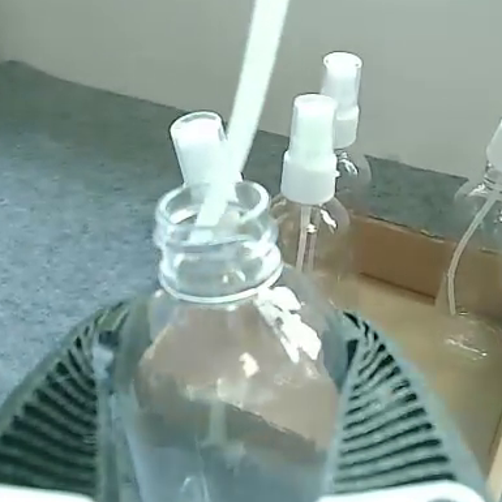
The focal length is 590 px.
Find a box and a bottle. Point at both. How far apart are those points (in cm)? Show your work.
Box: at (487, 395), depth ~ 28.3 cm
Bottle: at (231, 360), depth ~ 9.9 cm
Difference across the image ~ 13.3 cm
Depth difference = 28.3 - 9.9 = 18.4 cm
Distance = sqrt(difference across the image**2 + depth difference**2) = sqrt(13.3**2 + 18.4**2) = 22.7 cm
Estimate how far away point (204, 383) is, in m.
0.099
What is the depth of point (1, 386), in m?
0.292
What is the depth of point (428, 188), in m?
0.459
